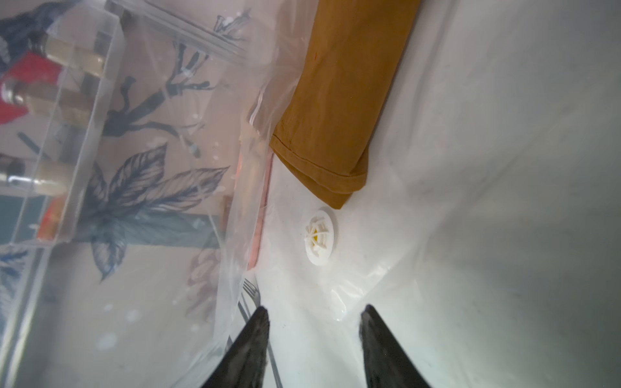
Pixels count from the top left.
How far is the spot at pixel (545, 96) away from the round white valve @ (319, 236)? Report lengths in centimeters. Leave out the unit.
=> 19.6
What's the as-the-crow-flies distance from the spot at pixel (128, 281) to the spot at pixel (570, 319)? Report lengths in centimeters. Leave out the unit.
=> 70.5
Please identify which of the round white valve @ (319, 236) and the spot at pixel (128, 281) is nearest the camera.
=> round white valve @ (319, 236)
